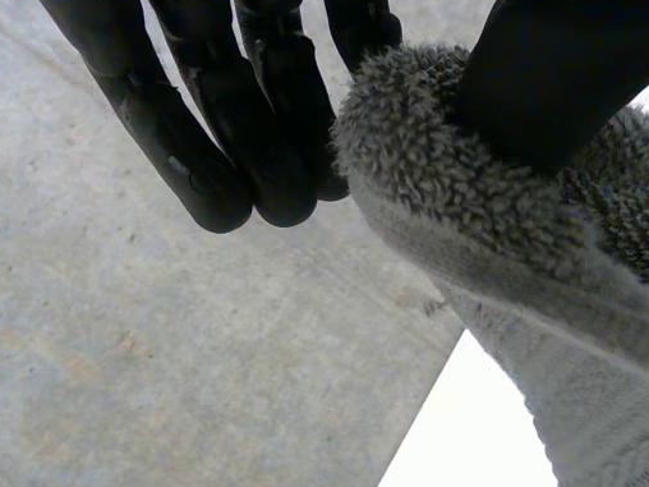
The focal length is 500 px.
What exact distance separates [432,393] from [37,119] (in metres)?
0.68

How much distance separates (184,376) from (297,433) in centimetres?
17.7

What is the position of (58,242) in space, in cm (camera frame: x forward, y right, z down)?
(65.7, -34.5, -0.2)

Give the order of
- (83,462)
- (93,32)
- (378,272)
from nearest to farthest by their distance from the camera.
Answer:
(93,32)
(83,462)
(378,272)

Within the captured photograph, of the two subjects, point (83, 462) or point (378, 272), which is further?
point (378, 272)

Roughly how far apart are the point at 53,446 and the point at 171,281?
0.24 m

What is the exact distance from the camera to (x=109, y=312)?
2.184ft

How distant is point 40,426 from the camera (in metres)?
0.63

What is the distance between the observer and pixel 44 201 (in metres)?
0.66

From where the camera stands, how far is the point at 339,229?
765 millimetres

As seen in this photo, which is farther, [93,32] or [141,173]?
[141,173]

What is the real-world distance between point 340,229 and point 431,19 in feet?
1.36

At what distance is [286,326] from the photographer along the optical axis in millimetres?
727

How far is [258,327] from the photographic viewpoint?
0.72 metres

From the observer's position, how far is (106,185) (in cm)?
68.1

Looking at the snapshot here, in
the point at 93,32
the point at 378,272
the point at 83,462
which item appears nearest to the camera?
the point at 93,32

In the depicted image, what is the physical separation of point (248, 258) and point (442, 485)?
389mm

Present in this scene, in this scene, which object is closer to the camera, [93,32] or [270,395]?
[93,32]

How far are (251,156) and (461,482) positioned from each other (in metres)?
0.58

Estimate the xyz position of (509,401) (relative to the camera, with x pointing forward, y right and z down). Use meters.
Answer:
(0.613, 0.227, 0.195)

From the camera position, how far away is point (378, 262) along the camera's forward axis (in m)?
0.78

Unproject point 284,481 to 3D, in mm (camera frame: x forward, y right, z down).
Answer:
(703, -56, 330)

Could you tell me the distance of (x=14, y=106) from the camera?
66.0 centimetres
